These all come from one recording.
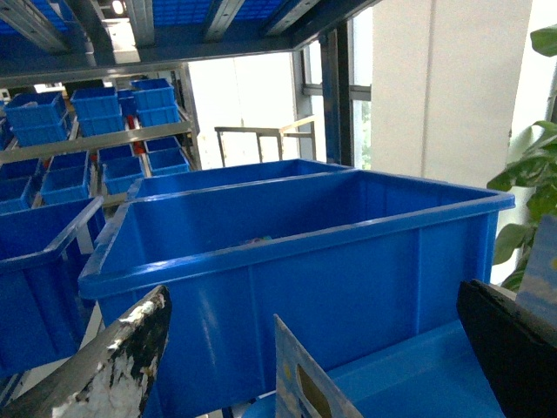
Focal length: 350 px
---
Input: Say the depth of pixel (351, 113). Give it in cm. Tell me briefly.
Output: About 86.2 cm from the camera.
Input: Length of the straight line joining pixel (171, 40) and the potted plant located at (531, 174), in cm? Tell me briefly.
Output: Approximately 97.7 cm.
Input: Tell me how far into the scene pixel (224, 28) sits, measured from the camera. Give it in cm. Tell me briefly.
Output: Close to 73.4 cm.
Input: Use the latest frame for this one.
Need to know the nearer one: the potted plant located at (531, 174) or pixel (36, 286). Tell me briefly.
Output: Pixel (36, 286), by the look of it.
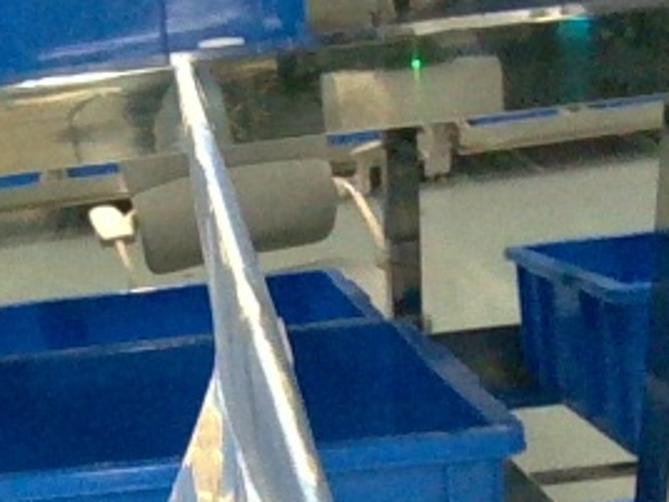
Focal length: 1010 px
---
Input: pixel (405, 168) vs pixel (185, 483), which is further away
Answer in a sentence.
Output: Pixel (405, 168) is further away.
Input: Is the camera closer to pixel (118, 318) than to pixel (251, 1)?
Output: No.
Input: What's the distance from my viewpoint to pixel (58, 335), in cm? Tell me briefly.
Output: Roughly 118.0 cm from the viewpoint.
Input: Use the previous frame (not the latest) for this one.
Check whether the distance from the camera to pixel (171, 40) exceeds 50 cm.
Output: Yes.
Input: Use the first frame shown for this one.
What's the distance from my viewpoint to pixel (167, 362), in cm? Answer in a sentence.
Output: It's about 32.2 cm away.
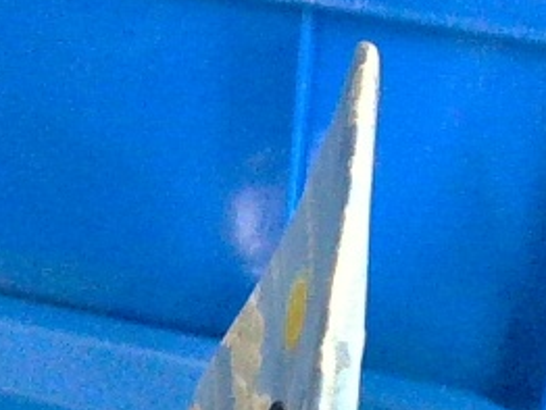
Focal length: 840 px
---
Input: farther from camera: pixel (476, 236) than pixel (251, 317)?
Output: Yes.
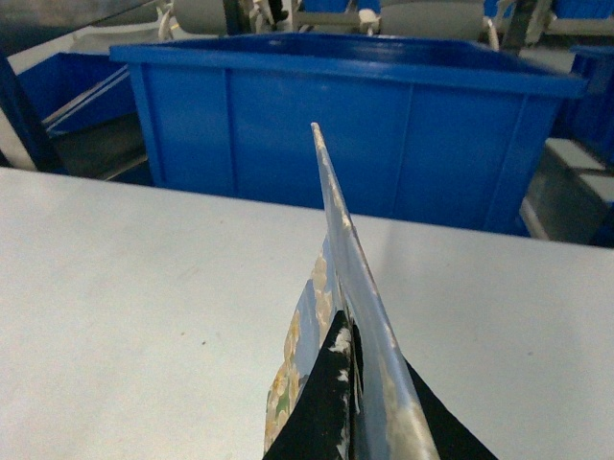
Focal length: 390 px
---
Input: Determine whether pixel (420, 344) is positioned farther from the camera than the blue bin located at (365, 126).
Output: No.
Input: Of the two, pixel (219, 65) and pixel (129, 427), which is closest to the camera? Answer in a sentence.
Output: That's pixel (129, 427).
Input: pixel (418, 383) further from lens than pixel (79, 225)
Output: No.
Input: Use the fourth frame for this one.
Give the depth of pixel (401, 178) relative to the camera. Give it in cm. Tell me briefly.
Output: 40.6 cm, roughly.
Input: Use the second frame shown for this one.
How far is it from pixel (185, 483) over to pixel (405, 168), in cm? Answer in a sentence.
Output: It's about 100.9 cm.
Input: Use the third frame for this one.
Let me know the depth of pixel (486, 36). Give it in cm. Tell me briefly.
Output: About 22.9 cm.
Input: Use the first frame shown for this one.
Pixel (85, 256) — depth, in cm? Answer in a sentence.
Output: I'd estimate 63.9 cm.
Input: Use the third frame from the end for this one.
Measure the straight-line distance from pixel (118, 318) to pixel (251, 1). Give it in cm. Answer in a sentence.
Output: It's about 58.2 cm.
